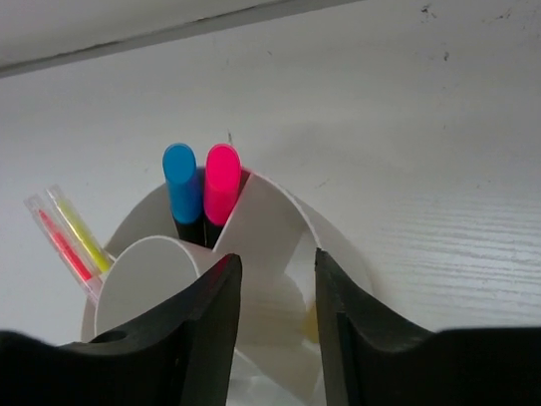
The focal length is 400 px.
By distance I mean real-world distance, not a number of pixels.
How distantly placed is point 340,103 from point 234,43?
0.14m

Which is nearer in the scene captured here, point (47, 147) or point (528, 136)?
point (528, 136)

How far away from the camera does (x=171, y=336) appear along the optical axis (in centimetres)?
7.3

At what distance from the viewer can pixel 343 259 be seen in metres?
0.18

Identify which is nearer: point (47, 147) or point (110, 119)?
point (110, 119)

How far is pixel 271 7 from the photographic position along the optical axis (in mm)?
370

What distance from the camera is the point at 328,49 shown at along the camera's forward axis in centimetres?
31.3

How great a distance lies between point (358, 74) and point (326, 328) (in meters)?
0.23

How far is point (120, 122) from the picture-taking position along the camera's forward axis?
1.402 feet

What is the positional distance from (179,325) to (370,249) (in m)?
0.18

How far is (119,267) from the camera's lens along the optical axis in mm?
185

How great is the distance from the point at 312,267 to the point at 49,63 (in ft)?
1.77

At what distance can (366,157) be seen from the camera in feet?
0.87

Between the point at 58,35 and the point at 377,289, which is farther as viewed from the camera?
the point at 58,35

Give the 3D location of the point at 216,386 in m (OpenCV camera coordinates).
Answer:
(-0.013, 0.046, 0.098)

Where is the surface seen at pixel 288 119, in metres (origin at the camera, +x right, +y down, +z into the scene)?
(0.014, -0.066, 0.311)

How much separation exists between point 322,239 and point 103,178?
313 millimetres

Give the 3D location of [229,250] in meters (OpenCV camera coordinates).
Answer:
(-0.019, 0.023, 0.188)

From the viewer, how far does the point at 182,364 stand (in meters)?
0.07

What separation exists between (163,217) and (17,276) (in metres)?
0.30

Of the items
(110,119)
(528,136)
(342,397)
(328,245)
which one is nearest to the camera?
(342,397)

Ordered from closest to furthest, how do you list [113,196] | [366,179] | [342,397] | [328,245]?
[342,397]
[328,245]
[366,179]
[113,196]

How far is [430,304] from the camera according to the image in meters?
0.22
